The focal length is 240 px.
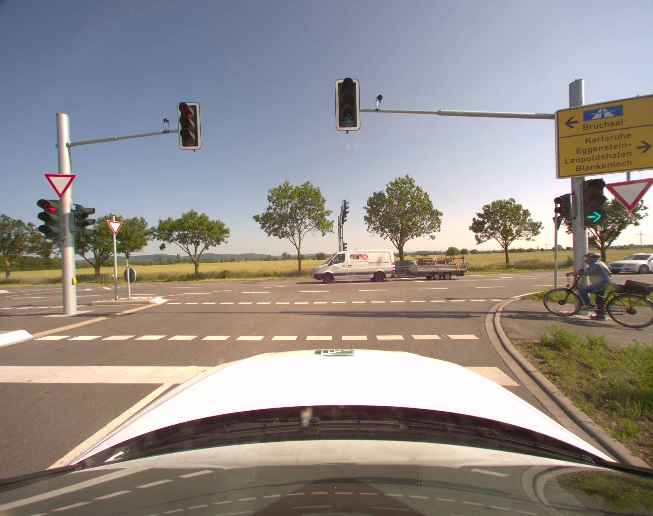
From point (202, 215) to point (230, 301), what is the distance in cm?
2780

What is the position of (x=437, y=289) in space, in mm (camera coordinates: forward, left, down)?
(12006, -5251, 1584)

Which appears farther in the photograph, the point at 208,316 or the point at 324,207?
the point at 324,207

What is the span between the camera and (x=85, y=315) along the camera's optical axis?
7237 mm

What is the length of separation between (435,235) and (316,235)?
1613 cm

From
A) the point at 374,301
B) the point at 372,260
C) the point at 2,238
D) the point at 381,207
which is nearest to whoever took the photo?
the point at 374,301

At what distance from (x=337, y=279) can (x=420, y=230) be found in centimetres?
1755

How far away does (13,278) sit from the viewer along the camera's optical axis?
3559cm

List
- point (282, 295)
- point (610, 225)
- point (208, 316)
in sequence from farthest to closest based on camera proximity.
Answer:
point (610, 225) → point (282, 295) → point (208, 316)

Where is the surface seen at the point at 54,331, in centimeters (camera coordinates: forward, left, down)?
(558, 633, 170)

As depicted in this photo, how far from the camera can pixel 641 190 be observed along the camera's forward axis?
19.2ft

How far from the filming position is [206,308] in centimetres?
802

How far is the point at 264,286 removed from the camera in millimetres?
15779

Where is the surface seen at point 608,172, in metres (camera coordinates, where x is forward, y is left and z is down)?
(6.04, -6.86, -2.05)

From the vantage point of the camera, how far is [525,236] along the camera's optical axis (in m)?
31.3

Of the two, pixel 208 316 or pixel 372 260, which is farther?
pixel 372 260

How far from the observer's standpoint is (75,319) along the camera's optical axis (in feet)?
21.8

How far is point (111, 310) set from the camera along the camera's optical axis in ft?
25.9

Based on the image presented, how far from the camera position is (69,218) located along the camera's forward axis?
294 inches

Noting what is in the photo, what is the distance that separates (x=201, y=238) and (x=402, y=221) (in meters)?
28.8

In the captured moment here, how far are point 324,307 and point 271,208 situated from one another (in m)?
25.4

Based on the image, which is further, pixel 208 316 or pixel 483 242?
pixel 483 242

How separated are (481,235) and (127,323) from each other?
3924 cm
